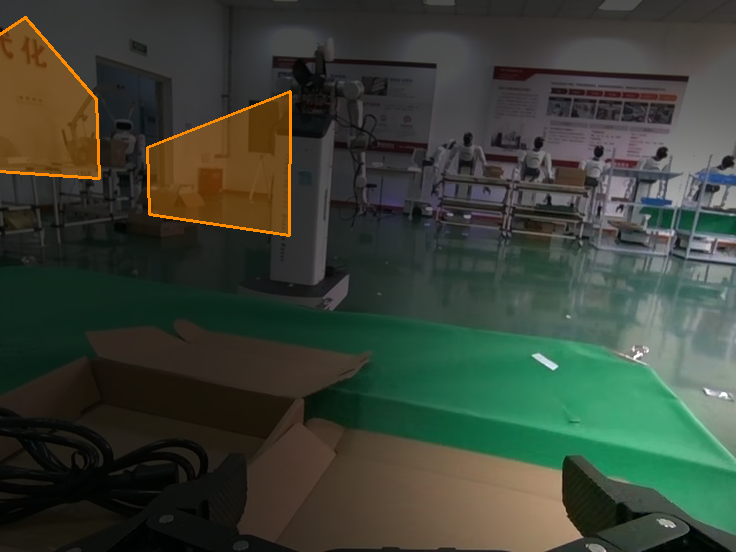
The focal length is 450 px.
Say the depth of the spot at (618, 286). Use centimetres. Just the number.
411
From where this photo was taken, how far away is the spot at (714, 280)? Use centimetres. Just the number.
459
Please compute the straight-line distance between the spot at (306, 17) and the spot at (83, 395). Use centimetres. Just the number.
706
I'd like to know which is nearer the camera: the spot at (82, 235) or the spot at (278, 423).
spot at (278, 423)
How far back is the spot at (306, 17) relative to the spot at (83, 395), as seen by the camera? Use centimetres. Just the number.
589
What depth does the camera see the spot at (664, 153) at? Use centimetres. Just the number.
569
